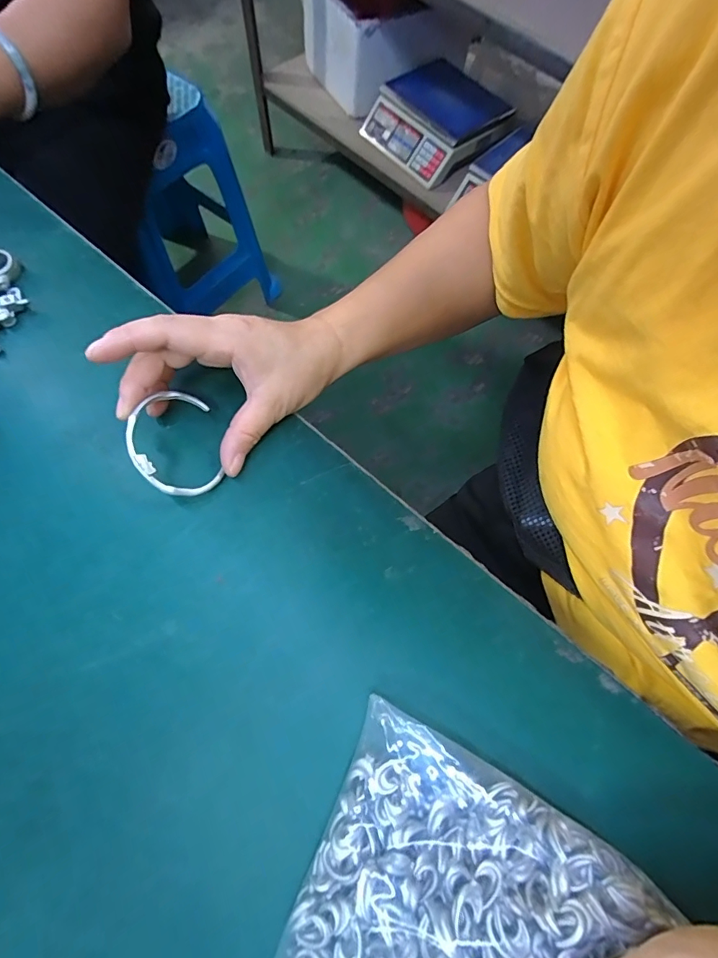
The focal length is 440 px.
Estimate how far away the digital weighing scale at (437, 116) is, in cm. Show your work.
Opposite edges: (386, 82), (477, 154)
Real size ≈ 29.5 cm
Apparent size = √((477 - 386)² + (154 - 82)²) = 116 px
Depth = focal length × real size / apparent size = 440 × 29.5 / 116 = 111.9 cm
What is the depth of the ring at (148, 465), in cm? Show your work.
Opposite edges: (174, 391), (174, 497)
Real size ≈ 6.6 cm
Apparent size = 497 - 391 = 106 px
Depth = focal length × real size / apparent size = 440 × 6.6 / 106 = 27.4 cm
